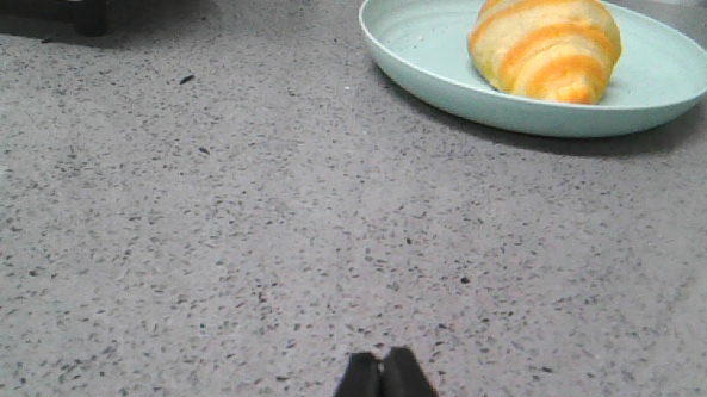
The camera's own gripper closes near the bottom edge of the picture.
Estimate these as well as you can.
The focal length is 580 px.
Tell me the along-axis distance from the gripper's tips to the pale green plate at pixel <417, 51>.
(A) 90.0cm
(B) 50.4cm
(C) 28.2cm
C
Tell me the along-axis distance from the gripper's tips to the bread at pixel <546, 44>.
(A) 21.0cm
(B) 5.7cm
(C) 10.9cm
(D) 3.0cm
A
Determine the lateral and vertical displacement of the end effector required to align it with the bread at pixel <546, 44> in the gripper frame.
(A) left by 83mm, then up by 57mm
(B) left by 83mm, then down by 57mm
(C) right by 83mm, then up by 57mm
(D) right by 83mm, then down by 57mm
C
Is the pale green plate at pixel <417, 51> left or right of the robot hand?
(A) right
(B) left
A
